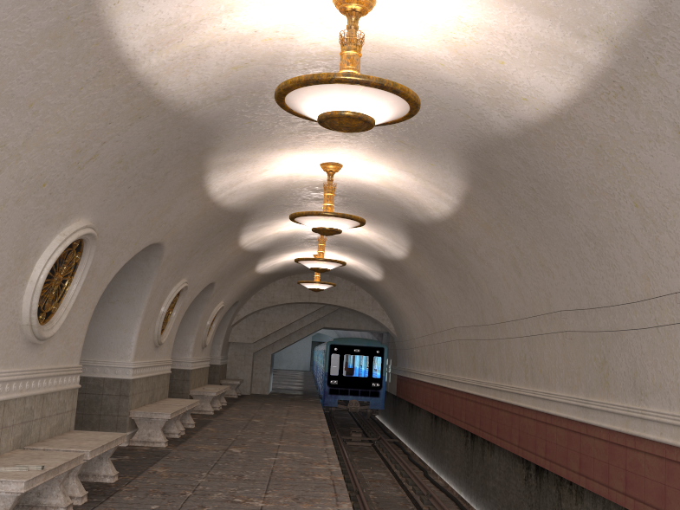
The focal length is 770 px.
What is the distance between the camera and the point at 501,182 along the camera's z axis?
805 centimetres

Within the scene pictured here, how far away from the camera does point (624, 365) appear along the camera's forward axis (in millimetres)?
7143

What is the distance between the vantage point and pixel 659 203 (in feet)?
18.5

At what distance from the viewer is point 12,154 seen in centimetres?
531

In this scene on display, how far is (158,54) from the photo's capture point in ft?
18.3

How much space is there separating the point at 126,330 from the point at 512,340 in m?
5.70

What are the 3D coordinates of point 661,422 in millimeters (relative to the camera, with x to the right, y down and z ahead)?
(2690, 1399, 6361)

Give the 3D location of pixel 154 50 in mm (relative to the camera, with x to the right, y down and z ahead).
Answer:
(-1319, -1457, 5508)

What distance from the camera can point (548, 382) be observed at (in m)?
9.43

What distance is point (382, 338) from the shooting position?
30.8 meters

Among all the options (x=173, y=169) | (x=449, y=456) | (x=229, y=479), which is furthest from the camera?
(x=449, y=456)

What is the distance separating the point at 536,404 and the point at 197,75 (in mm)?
6176

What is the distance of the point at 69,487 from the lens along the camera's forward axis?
7.26 metres

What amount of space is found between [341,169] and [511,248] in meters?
2.55

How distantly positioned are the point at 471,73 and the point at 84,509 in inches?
203

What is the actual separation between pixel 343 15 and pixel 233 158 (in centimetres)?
368

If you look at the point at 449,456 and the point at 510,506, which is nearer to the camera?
the point at 510,506

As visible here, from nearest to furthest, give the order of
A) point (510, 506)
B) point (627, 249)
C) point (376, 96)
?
point (376, 96)
point (627, 249)
point (510, 506)

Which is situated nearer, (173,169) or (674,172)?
(674,172)

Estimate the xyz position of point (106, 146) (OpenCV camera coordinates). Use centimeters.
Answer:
(-196, -91, 649)

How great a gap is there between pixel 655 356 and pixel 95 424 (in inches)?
320

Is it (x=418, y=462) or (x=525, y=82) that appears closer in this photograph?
(x=525, y=82)

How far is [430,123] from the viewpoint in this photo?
25.2ft
